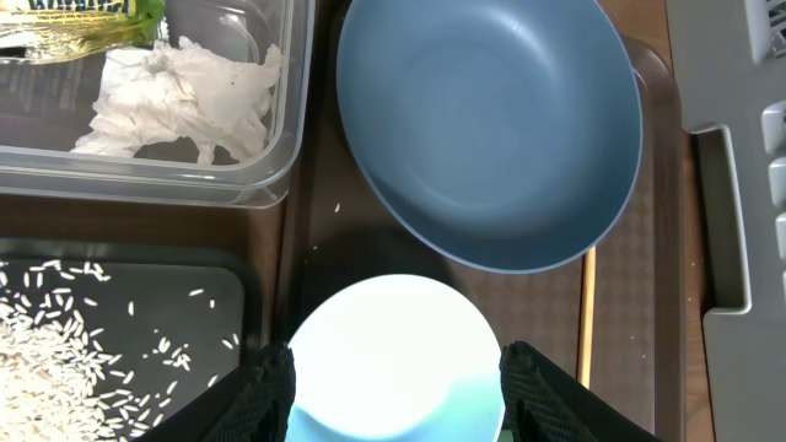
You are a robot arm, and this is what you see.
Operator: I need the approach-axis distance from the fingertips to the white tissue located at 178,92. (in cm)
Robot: 11.7 centimeters
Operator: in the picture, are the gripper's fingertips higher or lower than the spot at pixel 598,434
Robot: higher
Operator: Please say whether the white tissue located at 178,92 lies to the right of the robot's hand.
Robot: no
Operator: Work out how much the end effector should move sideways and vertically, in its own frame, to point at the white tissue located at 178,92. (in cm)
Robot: left: 9.9 centimeters, up: 4.6 centimeters
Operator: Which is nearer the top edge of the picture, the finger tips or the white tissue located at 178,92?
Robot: the white tissue located at 178,92
